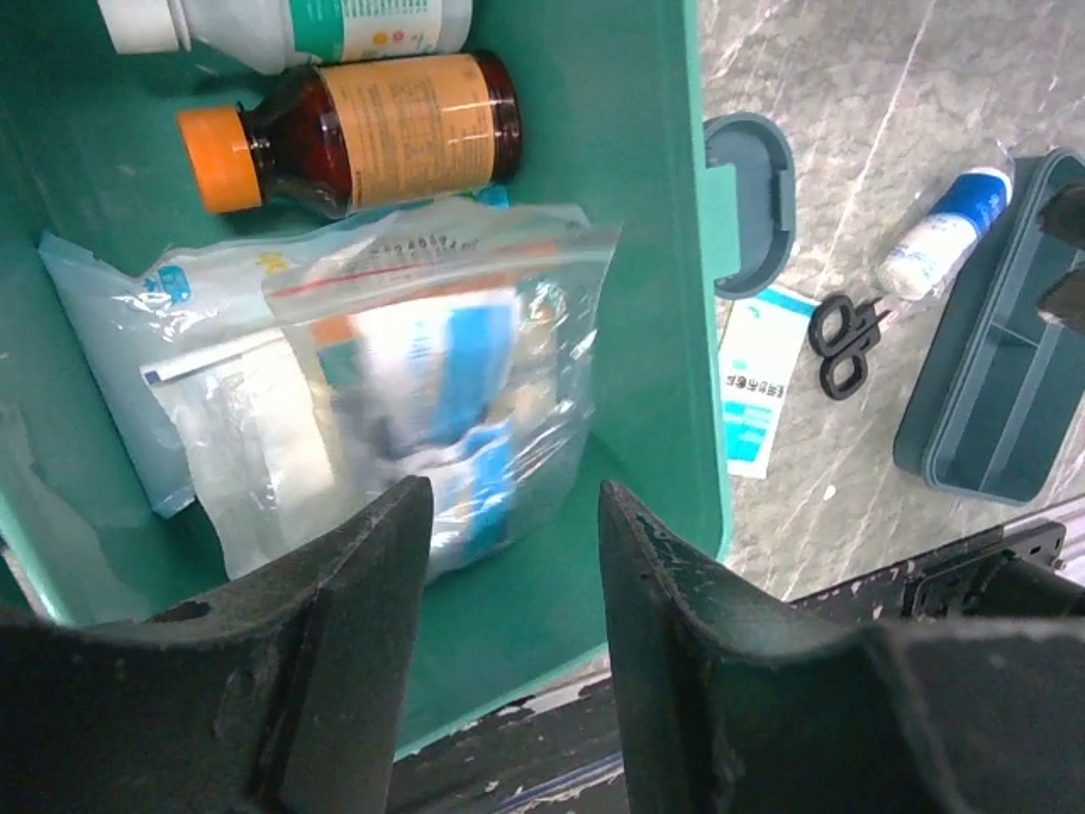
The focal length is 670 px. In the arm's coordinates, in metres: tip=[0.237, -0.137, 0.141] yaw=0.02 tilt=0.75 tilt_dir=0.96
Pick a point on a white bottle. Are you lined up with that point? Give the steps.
White bottle: pixel (273, 34)
Where the gripper would land if lowered vertically: (456, 427)
Gap right in the image: about -0.035 m
Gap up in the image: about 0.111 m
Image right, in the arm's axes = (cos(yaw), sin(yaw)) = (cos(0.02), sin(0.02)) = (1.000, 0.020)
Image up, in the arm's axes = (-sin(yaw), cos(yaw)) = (-0.020, 1.000)
Move = gap right * image right + gap up * image up = -0.035 * (1.000, 0.020) + 0.111 * (-0.020, 1.000) = (-0.037, 0.110) m
Target = tip + move = (0.237, -0.137) + (-0.037, 0.110) = (0.200, -0.027) m
Distance to move = sqrt((-0.037)^2 + 0.110^2) = 0.116 m
Lined up (within 0.02 m)? 0.116 >= 0.02, so no
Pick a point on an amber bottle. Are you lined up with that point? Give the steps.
Amber bottle: pixel (348, 139)
Where the gripper would land if lowered vertically: (456, 427)
Gap right in the image: about -0.018 m
Gap up in the image: about 0.082 m
Image right, in the arm's axes = (cos(yaw), sin(yaw)) = (cos(0.02), sin(0.02)) = (1.000, 0.020)
Image up, in the arm's axes = (-sin(yaw), cos(yaw)) = (-0.020, 1.000)
Move = gap right * image right + gap up * image up = -0.018 * (1.000, 0.020) + 0.082 * (-0.020, 1.000) = (-0.020, 0.082) m
Target = tip + move = (0.237, -0.137) + (-0.020, 0.082) = (0.217, -0.055) m
Distance to move = sqrt((-0.020)^2 + 0.082^2) = 0.084 m
Lined up (within 0.02 m)? 0.084 >= 0.02, so no
